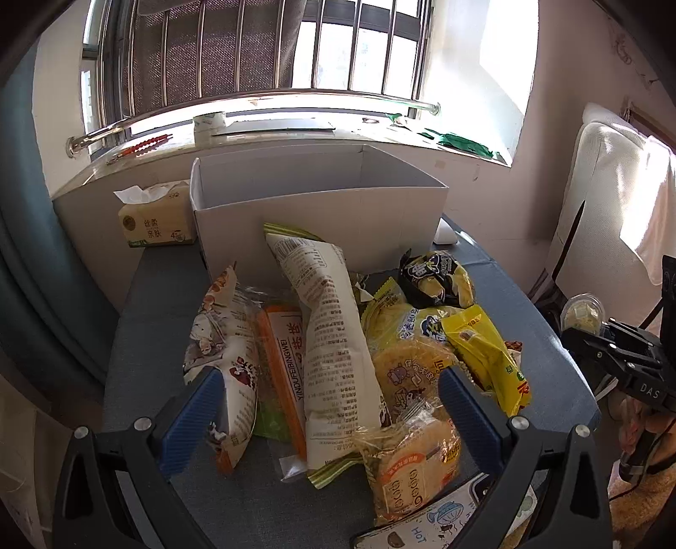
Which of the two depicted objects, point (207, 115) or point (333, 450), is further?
point (207, 115)

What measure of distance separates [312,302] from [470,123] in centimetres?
89.2

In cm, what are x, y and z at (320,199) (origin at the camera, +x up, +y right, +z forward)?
(8.5, -1.1, 22.5)

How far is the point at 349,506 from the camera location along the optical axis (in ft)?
0.470

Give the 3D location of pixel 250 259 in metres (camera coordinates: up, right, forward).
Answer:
(0.031, -0.079, 0.241)

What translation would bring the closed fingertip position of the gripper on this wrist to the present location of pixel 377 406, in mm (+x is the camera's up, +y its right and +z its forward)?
(-36, 28, 20)

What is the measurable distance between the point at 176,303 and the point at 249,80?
0.778m

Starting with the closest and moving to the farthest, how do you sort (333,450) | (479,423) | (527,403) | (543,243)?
(479,423) → (333,450) → (527,403) → (543,243)

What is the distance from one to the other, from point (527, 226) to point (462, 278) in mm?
806

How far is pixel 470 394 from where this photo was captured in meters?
0.083

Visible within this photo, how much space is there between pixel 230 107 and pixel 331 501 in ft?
3.379

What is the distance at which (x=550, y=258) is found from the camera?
0.672 meters

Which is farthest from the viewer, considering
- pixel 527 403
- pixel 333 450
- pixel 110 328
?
pixel 110 328

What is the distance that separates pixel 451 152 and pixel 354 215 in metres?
0.438

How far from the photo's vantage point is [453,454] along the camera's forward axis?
0.482 feet

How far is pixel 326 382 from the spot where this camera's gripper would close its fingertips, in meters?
0.024

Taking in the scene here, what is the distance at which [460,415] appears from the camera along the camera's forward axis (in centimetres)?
8.4

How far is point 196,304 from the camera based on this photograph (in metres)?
0.271

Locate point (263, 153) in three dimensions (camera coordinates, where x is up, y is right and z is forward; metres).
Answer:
(0.213, -0.106, 0.347)

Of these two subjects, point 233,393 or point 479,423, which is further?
point 233,393

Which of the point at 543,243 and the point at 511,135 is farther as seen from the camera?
the point at 543,243

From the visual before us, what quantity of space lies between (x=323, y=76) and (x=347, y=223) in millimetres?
764

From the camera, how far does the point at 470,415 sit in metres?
0.077

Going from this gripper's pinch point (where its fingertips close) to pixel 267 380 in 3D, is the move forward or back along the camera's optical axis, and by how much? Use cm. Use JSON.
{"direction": "forward", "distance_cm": 5.4}

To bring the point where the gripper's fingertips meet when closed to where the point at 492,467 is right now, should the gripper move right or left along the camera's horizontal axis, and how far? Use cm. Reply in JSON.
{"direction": "right", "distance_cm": 5.1}

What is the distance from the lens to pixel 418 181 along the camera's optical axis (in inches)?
12.81

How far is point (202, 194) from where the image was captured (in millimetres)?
344
